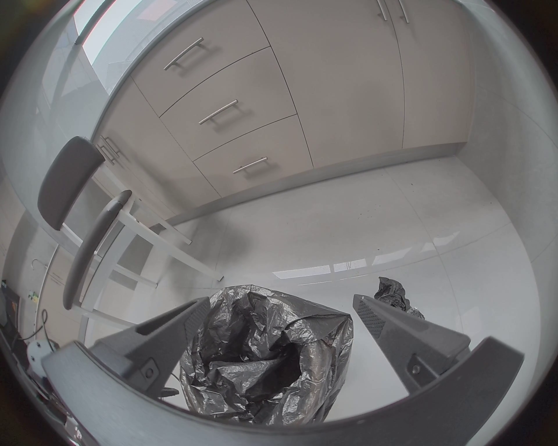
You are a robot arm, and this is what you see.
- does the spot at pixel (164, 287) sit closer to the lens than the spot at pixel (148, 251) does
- Yes
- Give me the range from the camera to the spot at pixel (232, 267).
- The camera is 570 millimetres from the spot at pixel (232, 267).
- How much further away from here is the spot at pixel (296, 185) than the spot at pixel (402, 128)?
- By about 320 millimetres.
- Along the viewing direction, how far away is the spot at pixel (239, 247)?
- It's roughly 624 millimetres from the lens.
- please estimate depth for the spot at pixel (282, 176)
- 613 millimetres, roughly.
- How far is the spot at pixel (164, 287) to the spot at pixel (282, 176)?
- Approximately 824 millimetres.
